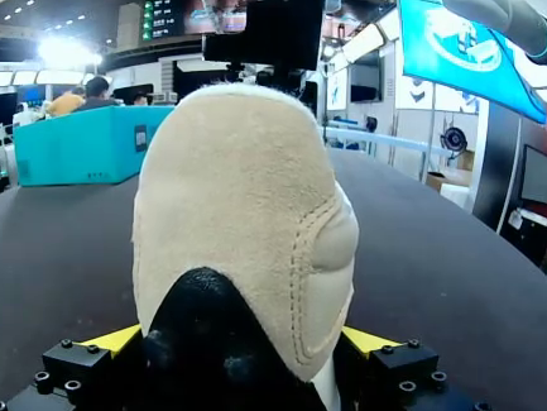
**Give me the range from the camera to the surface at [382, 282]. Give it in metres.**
0.196 m

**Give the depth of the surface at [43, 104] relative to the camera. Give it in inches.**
160.5 in

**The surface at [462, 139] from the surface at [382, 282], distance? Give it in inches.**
120.5 in

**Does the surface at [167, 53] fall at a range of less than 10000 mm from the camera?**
yes

